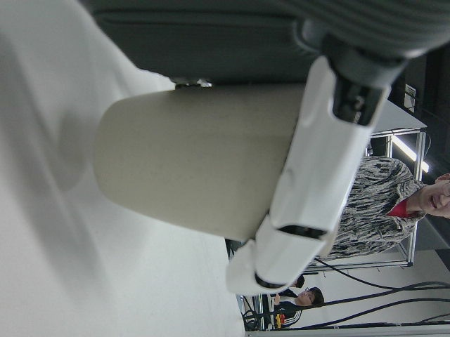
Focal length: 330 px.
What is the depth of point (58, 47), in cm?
15.9
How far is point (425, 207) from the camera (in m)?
1.332
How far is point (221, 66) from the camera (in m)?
0.096
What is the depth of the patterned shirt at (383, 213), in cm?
151.2
